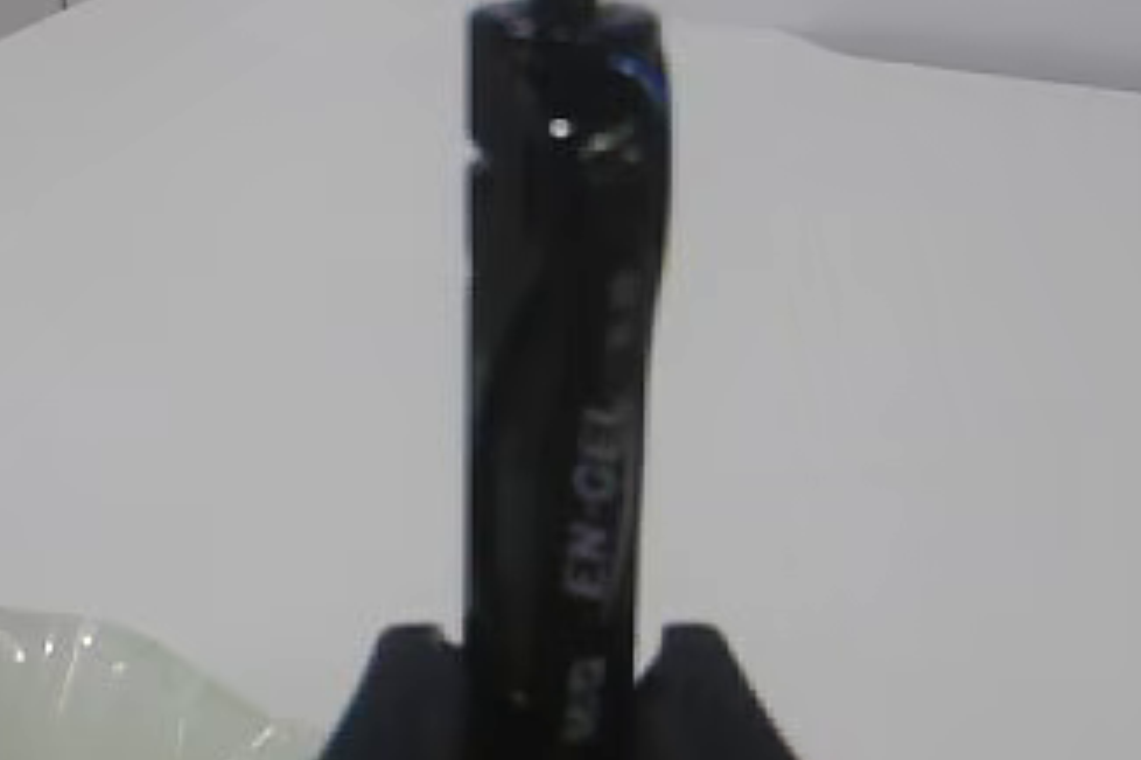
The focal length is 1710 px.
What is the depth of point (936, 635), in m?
0.489
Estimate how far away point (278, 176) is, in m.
0.795
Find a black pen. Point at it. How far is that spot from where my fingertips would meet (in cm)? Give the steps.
Where the fingertips would meet: pixel (537, 675), depth ~ 12.1 cm
Black pen: pixel (568, 68), depth ~ 9.9 cm
Ahead = object depth - fingertip depth = 9.9 - 12.1 = -2.2 cm
Right of the fingertips ~ 0.2 cm
Down from the fingertips ~ -4.0 cm
Total distance = sqrt(ahead**2 + right**2 + down**2) = sqrt((-2.2)**2 + 0.2**2 + (-4.0)**2) = 4.6 cm
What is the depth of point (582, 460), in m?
0.105
